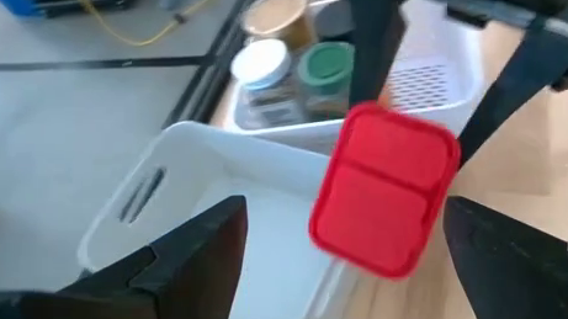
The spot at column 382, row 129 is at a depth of 15.3 cm.
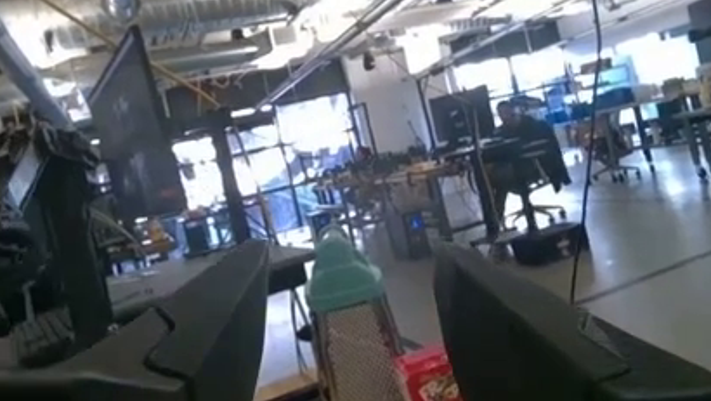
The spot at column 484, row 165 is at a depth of 466.9 cm.
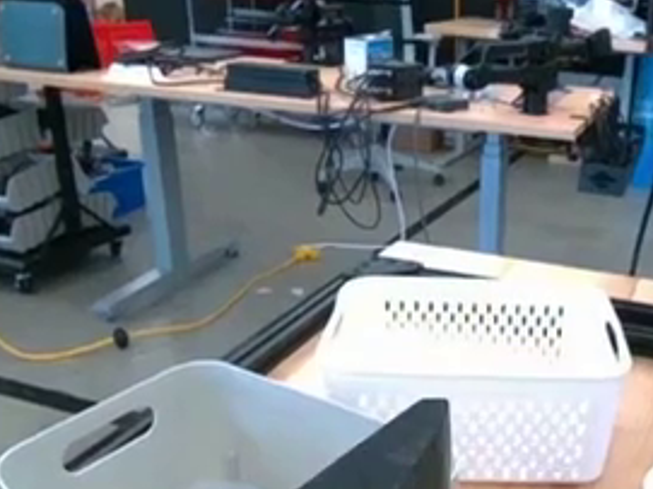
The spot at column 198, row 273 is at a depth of 316.8 cm.
